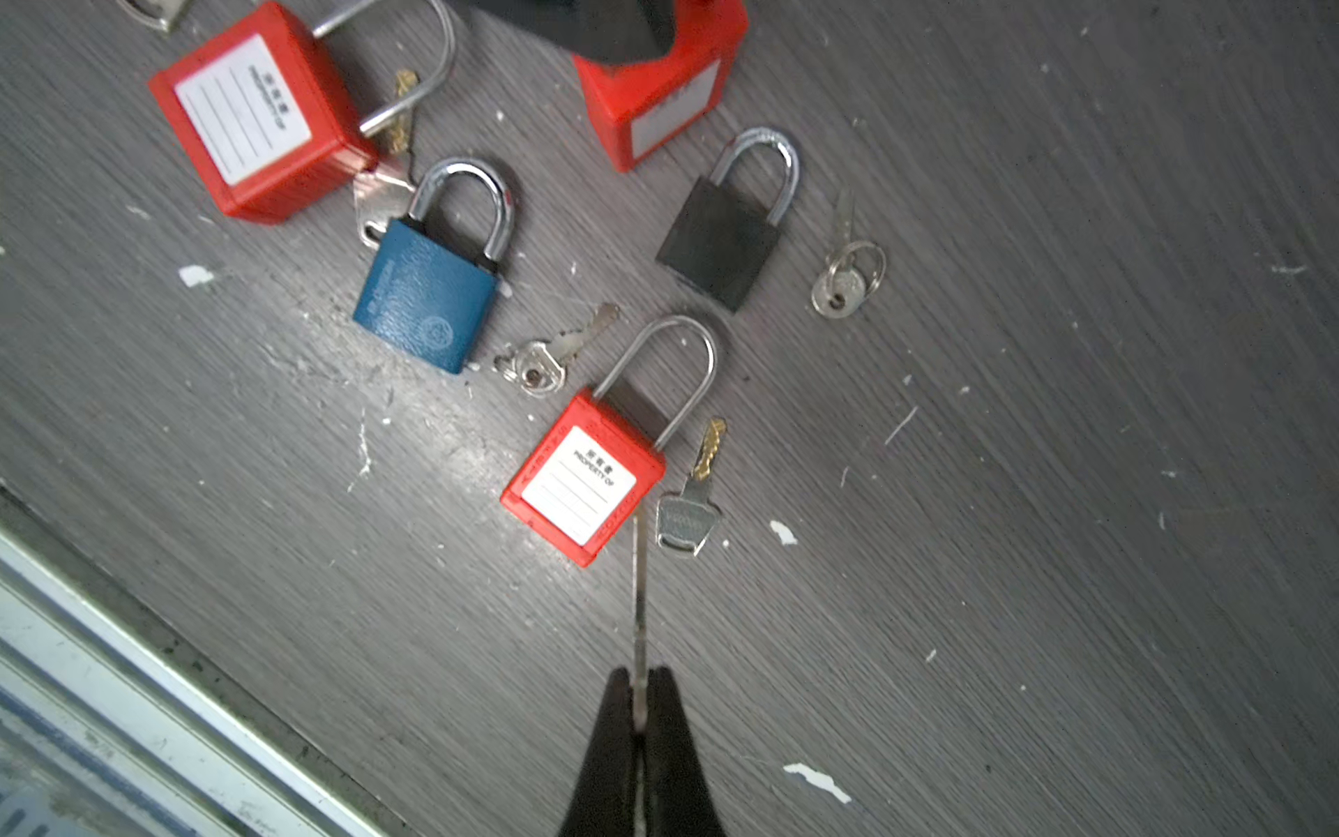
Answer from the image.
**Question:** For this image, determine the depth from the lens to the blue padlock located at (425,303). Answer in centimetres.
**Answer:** 15.1

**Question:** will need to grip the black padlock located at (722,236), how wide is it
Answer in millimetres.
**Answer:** 31

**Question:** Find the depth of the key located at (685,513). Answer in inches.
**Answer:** 7.1

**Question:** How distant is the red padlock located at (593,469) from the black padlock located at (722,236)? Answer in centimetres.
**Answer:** 8.2

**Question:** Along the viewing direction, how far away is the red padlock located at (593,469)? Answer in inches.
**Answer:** 6.1

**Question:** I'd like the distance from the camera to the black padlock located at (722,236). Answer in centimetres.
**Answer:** 15.0

